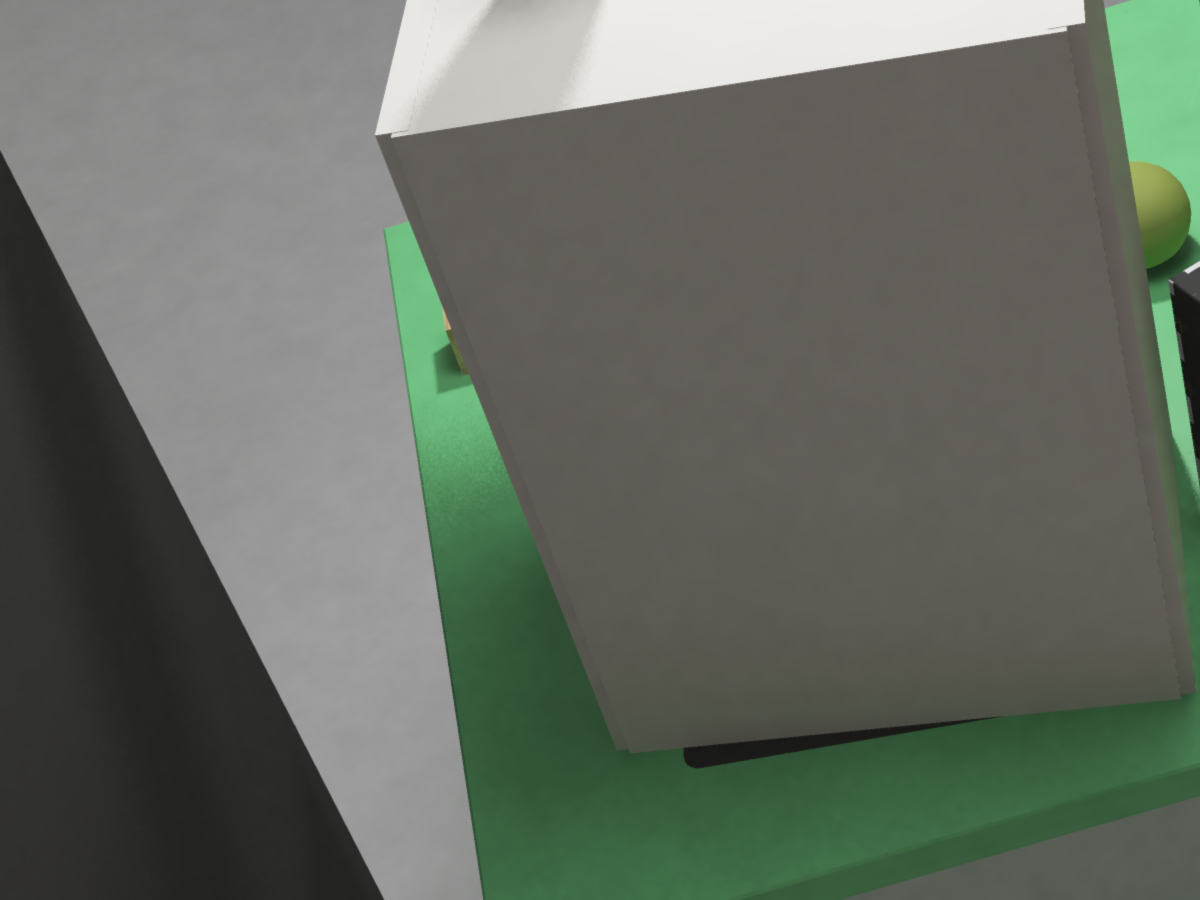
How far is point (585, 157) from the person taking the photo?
137.0 centimetres

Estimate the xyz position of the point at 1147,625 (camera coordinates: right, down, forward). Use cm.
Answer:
(31.8, 10.2, 157.6)

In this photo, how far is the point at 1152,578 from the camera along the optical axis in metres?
1.548

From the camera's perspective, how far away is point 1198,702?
1612mm

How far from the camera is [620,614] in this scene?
1609 mm

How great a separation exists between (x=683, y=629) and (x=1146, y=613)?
27.1cm

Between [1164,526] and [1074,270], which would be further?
[1164,526]

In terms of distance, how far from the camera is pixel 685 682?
1647 millimetres

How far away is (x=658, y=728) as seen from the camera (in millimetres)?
1679

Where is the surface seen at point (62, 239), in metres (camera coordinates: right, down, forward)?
(-0.761, -0.298, 3.838)

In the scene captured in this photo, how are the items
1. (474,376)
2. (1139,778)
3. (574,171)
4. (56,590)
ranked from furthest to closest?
(56,590) > (1139,778) > (474,376) > (574,171)

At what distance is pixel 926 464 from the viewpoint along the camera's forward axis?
1500 millimetres

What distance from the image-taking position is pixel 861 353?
4.746ft

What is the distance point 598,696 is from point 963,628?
0.763ft

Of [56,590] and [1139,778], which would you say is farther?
[56,590]

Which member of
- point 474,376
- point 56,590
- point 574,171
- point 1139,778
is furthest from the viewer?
point 56,590

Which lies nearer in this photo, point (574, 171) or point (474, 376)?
point (574, 171)

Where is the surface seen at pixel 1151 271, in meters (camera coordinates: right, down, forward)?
(0.385, -0.125, 1.894)

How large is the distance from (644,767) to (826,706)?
0.404ft

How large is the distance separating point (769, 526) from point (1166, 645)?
0.249m

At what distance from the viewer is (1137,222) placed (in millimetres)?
1634

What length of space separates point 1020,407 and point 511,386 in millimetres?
277

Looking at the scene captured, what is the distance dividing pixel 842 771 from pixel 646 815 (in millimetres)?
123
